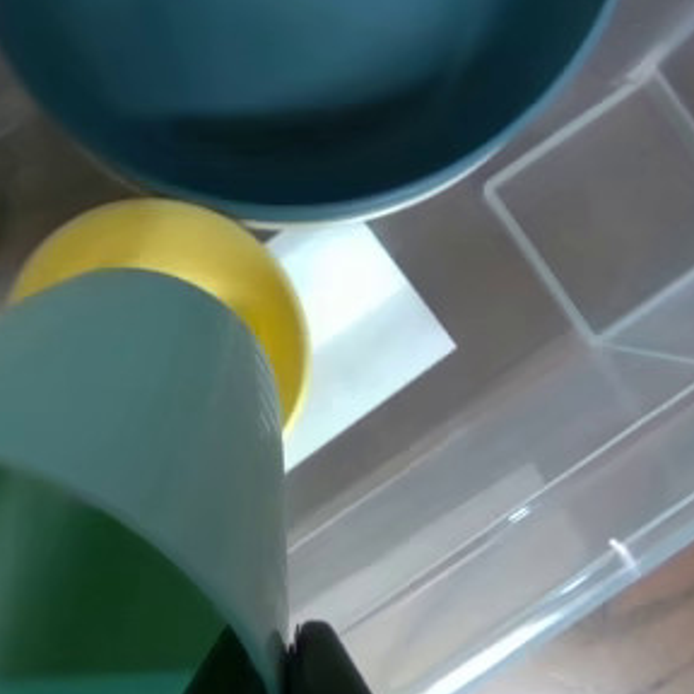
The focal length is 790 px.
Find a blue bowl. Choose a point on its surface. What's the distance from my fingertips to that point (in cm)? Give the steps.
Where the fingertips would meet: at (253, 661), depth ~ 9.5 cm
Blue bowl: at (290, 83), depth ~ 24.8 cm
Ahead = object depth - fingertip depth = 24.8 - 9.5 = 15.3 cm
Right of the fingertips ~ 1.0 cm
Down from the fingertips ~ -12.9 cm
Total distance = sqrt(ahead**2 + right**2 + down**2) = sqrt(15.3**2 + 1.0**2 + (-12.9)**2) = 20.0 cm
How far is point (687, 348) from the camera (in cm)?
28.4
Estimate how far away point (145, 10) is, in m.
0.24
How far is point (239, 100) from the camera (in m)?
0.25
